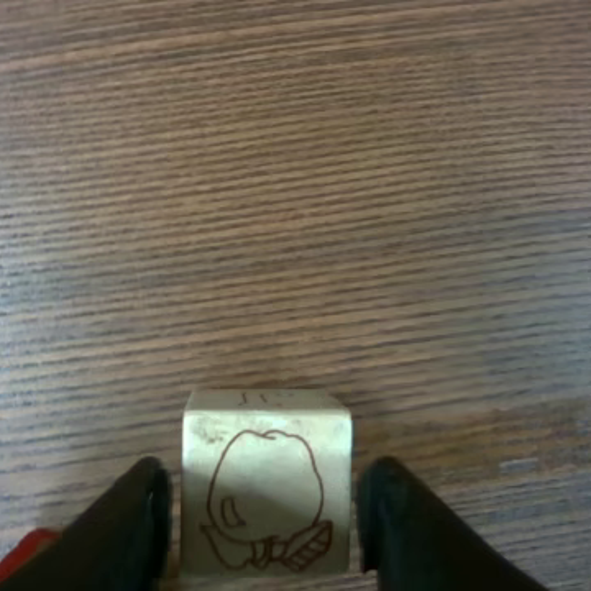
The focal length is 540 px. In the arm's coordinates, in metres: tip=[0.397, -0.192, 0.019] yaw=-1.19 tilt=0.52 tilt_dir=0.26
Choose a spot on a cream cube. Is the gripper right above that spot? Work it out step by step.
Cream cube: at (266, 445)
Where the gripper would land: (268, 485)
Gap right in the image ≈ 0.000 m
Gap up in the image ≈ 0.008 m
Image right, in the arm's axes = (cos(yaw), sin(yaw)) = (cos(-1.19), sin(-1.19)) = (0.372, -0.928)
Image up, in the arm's axes = (-sin(yaw), cos(yaw)) = (0.928, 0.372)
Move = gap right * image right + gap up * image up = 0.000 * (0.372, -0.928) + 0.008 * (0.928, 0.372) = (0.007, 0.003) m
Goal = tip + move = (0.397, -0.192) + (0.007, 0.003) = (0.404, -0.189) m
Distance to move = sqrt(0.007^2 + 0.003^2) = 0.008 m
Lined up (within 0.02 m)? 0.008 < 0.02, so yes
